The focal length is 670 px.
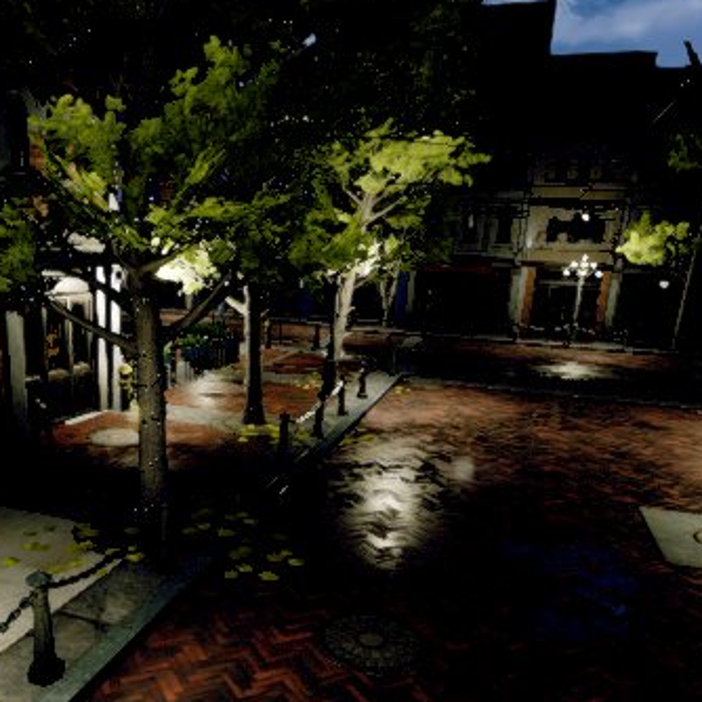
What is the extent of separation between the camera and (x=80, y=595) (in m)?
6.00

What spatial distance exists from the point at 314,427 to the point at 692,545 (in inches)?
245

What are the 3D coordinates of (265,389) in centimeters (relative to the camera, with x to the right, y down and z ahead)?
(-219, 106, 1660)

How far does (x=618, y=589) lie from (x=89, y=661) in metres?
5.66

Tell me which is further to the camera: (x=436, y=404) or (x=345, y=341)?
(x=345, y=341)

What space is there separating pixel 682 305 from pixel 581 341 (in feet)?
13.4

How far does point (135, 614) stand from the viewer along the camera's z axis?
5744 mm

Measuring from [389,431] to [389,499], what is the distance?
157 inches

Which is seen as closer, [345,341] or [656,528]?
[656,528]

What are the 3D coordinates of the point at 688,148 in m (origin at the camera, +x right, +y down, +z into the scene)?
(12.27, -7.20, 27.87)

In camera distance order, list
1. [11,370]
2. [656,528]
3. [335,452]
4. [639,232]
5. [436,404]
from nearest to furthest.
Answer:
1. [656,528]
2. [11,370]
3. [335,452]
4. [436,404]
5. [639,232]

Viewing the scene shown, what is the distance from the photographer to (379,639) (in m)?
6.00

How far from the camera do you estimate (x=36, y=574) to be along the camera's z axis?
466 cm

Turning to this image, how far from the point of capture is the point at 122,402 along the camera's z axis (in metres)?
13.3

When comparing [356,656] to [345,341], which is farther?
[345,341]

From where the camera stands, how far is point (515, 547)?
27.7ft

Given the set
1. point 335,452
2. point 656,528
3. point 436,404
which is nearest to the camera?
point 656,528

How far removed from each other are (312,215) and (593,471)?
801 centimetres

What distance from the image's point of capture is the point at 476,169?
115 ft

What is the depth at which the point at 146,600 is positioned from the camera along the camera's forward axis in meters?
6.02

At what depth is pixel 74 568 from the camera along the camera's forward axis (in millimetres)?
6530

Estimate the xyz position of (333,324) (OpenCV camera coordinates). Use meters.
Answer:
(-0.51, -0.51, 16.12)

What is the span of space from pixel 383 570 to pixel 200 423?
6.40 m
